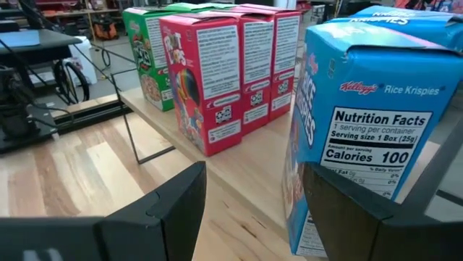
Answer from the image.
What's the remaining forward stroke to the blue box at pixel (436, 26)?
3.5 cm in the pointing direction.
Determine the vertical component, in the gripper camera image, of the red box at pixel (286, 17)'s offset from the gripper's pointing line.
A correction of 8.1 cm up.
According to the camera on the gripper, do we move up or down to point at the blue box at pixel (436, 26)?
I'd say up.
How far forward, along the gripper's axis, is the red box at pixel (286, 17) from the tips of the jaws?
Still 16.8 cm.
gripper has to go left to reach the blue box at pixel (436, 26)?
no
